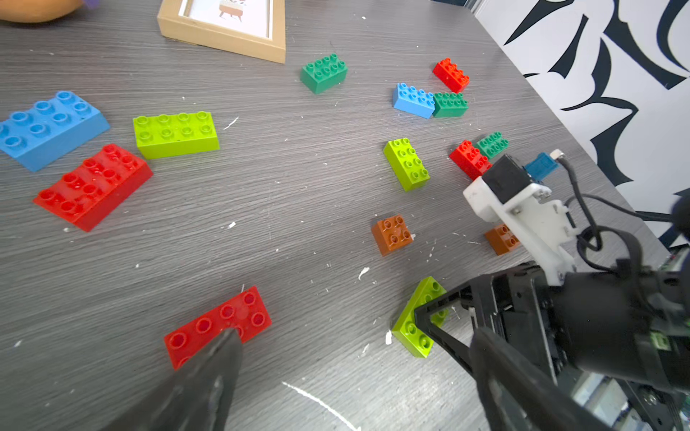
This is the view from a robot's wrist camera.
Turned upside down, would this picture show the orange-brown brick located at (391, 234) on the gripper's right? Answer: no
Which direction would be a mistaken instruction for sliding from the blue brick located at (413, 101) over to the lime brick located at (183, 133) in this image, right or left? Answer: right
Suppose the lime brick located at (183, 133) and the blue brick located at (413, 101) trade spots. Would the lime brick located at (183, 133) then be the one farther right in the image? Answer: yes
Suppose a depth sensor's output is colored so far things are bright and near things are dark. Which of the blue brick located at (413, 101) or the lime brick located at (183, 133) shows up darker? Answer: the lime brick
